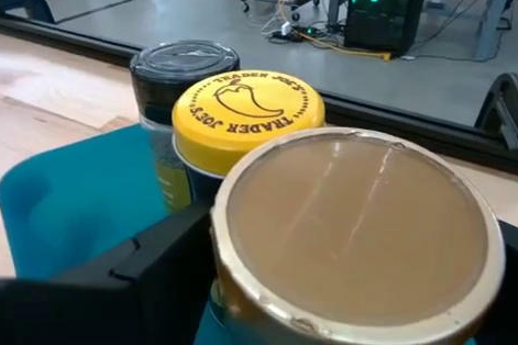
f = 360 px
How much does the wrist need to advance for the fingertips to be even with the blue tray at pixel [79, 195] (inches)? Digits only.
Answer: 2.3
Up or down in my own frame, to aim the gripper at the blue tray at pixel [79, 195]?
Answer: down
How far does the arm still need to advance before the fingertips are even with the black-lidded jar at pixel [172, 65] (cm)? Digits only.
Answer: 4.8
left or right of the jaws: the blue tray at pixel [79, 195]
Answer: left
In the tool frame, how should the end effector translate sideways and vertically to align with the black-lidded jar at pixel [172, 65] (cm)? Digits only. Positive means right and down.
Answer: [-5.9, -3.7]
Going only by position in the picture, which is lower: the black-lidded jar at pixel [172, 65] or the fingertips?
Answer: the fingertips
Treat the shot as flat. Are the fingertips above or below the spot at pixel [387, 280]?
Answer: above
